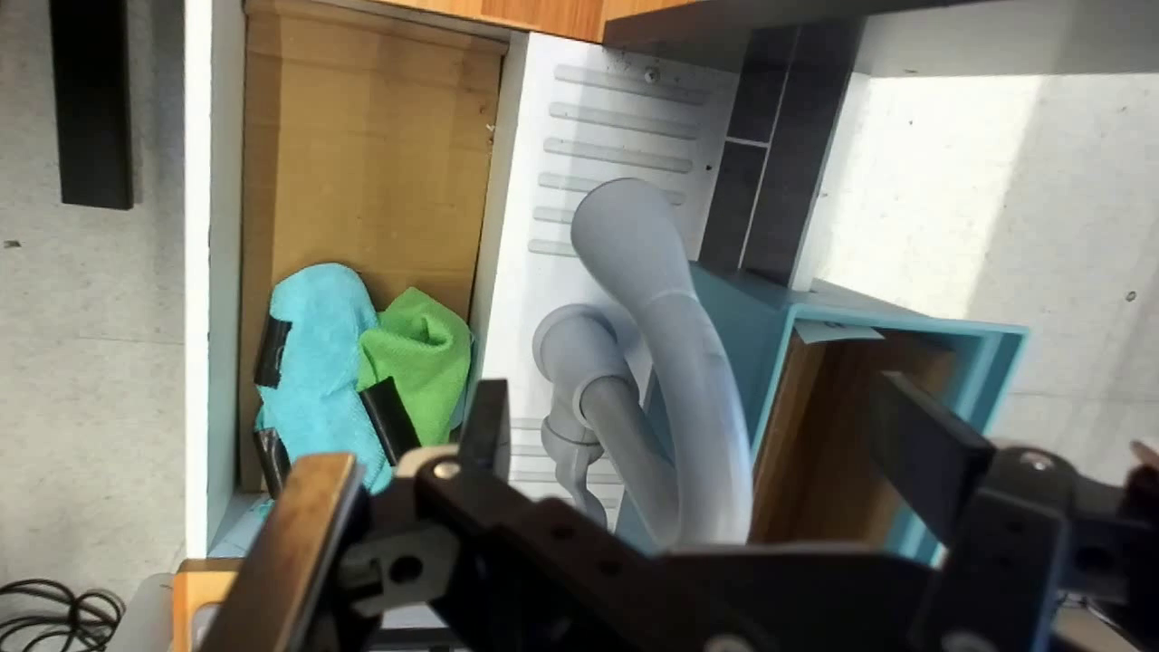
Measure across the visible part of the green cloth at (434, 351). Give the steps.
Physical size ≈ 5.8 cm
Endpoints: (398, 394), (462, 320)
Apparent size = √((462 − 398)² + (394 − 320)²) = 98 px
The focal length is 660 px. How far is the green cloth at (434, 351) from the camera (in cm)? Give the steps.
Distance = focal length × physical size ÷ apparent size = 660 × 5.8 ÷ 98 = 39.1 cm
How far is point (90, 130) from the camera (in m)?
0.767
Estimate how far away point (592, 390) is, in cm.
32.5
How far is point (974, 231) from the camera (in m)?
1.180
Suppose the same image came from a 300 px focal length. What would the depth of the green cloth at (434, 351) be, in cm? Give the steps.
Distance = focal length × physical size ÷ apparent size = 300 × 5.8 ÷ 98 = 17.8 cm
